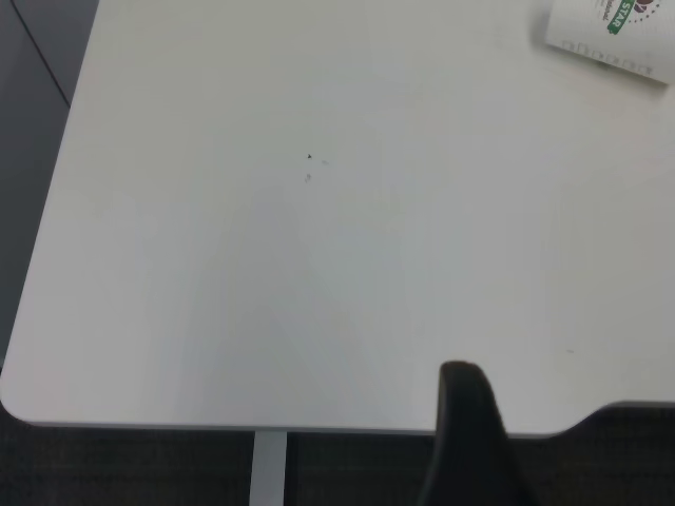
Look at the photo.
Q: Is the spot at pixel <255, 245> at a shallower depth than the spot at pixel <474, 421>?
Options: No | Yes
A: No
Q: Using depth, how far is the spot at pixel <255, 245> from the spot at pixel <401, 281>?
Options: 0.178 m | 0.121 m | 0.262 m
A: 0.121 m
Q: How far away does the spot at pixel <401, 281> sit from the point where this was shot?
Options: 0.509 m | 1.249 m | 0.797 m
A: 0.509 m
